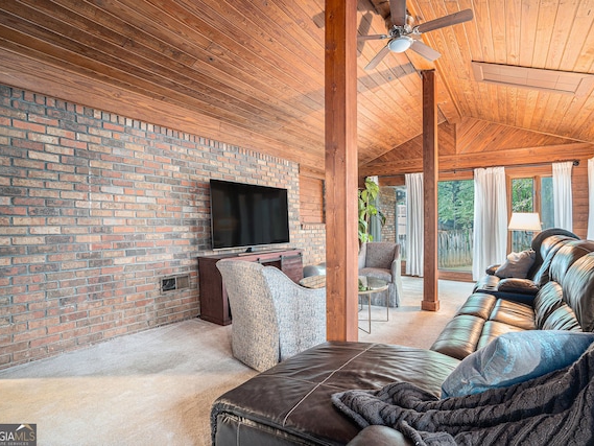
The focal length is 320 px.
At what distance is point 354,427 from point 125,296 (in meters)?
3.09

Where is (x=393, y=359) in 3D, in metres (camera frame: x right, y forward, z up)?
(0.46, 1.50, -0.65)

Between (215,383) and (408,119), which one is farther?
(408,119)

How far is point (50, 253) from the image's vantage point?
9.36 feet

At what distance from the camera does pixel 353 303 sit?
2181 millimetres

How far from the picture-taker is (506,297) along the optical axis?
2.98 metres

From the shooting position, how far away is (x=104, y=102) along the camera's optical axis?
3.21 meters

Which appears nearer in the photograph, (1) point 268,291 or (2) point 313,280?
(1) point 268,291

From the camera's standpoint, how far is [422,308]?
4195 millimetres

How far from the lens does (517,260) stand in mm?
3550

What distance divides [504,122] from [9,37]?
6.63 meters

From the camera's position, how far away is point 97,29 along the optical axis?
8.50 feet

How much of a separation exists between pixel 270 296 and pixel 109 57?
255cm

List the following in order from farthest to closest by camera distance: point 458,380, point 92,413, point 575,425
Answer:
point 92,413 > point 458,380 > point 575,425

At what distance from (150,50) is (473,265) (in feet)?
19.9

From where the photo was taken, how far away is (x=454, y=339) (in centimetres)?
192

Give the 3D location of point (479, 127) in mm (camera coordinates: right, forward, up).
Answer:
(3448, 5957, 1791)

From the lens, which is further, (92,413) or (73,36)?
(73,36)

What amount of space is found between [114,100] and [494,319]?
13.0ft

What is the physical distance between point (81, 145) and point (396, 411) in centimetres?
343

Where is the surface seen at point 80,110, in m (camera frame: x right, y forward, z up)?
(-2.05, 3.08, 1.07)

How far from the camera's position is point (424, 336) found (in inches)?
125

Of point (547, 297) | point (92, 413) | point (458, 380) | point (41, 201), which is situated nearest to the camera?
point (458, 380)
